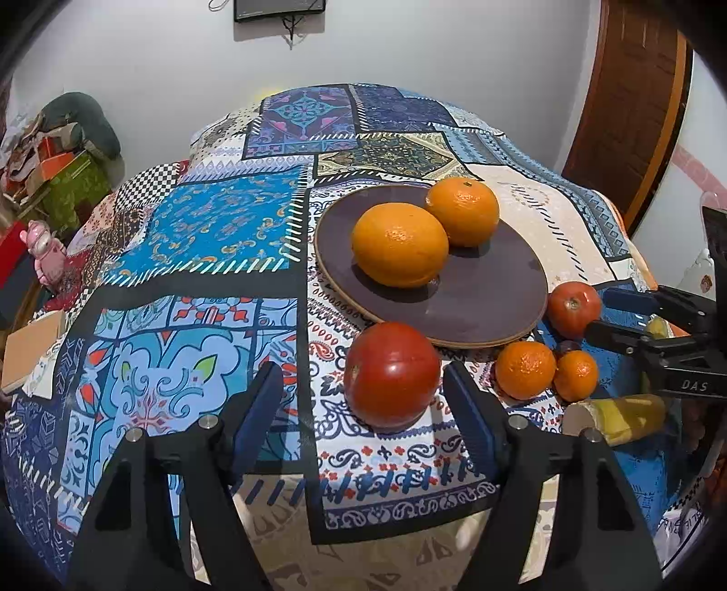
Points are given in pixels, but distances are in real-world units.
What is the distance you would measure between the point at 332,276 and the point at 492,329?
0.108 m

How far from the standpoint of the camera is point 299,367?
0.487 feet

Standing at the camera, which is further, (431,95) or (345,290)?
(431,95)

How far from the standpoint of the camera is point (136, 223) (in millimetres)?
565

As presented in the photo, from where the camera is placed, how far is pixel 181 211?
329 mm

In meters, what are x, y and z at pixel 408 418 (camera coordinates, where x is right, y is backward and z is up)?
(0.019, -0.114, -0.056)

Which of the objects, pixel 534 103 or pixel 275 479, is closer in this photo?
pixel 275 479

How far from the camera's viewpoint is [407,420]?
11.5 cm

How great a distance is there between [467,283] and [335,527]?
0.185 metres

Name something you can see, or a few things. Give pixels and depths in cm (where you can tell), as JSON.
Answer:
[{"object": "pink toy", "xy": [46, 250]}, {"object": "wooden door", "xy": [627, 100]}, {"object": "banana", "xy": [614, 418]}, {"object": "patchwork-covered bed", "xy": [218, 227], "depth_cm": 23.5}, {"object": "dark brown plate", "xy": [491, 296], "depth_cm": 19.8}, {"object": "red tomato", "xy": [391, 375], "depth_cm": 11.1}]

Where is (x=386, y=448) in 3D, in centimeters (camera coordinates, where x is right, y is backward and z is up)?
(1.0, -11.6, -7.3)

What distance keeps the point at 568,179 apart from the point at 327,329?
93.22 inches

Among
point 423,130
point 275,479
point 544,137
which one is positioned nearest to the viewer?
point 275,479

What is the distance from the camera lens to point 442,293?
198 millimetres

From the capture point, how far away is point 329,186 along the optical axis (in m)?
0.304

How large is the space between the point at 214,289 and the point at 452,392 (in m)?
0.173

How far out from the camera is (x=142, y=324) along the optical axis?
0.516 feet

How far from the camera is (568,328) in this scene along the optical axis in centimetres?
16.9
